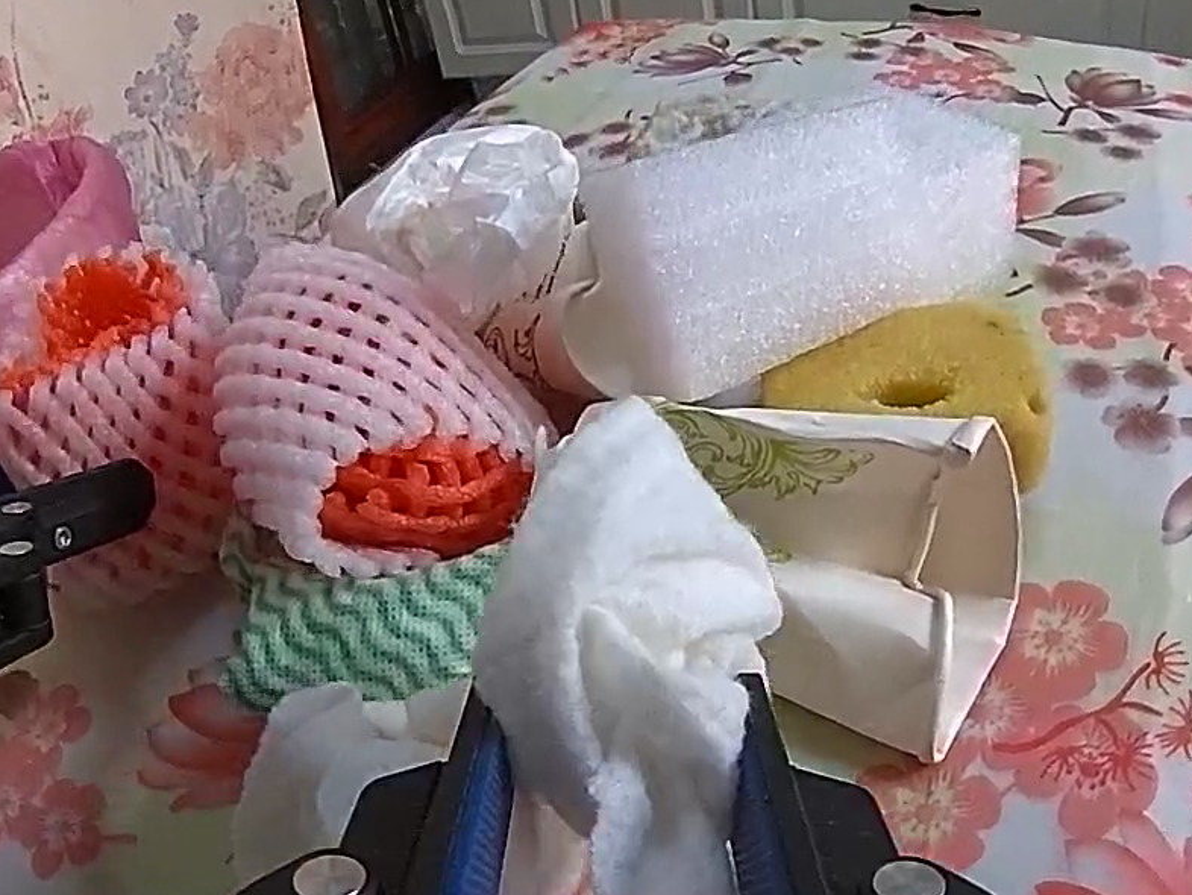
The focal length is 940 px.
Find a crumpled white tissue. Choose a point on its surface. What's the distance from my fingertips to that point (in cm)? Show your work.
Where the fingertips would meet: at (618, 736), depth ~ 12.9 cm
Crumpled white tissue: at (637, 599), depth ~ 10.7 cm
Ahead = object depth - fingertip depth = 10.7 - 12.9 = -2.2 cm
Right of the fingertips ~ 0.2 cm
Down from the fingertips ~ -2.3 cm
Total distance = sqrt(ahead**2 + right**2 + down**2) = sqrt((-2.2)**2 + 0.2**2 + (-2.3)**2) = 3.2 cm
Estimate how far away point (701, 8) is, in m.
1.639
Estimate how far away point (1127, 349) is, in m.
0.242
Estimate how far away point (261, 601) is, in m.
0.190
